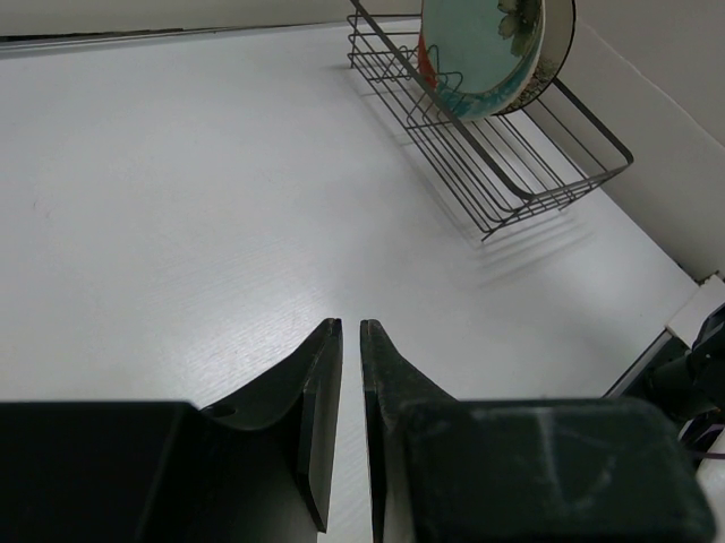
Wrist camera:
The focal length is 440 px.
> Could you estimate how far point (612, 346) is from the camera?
roughly 56.0 centimeters
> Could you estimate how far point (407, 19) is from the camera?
roughly 85.9 centimeters
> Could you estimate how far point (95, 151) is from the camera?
roughly 47.6 centimeters
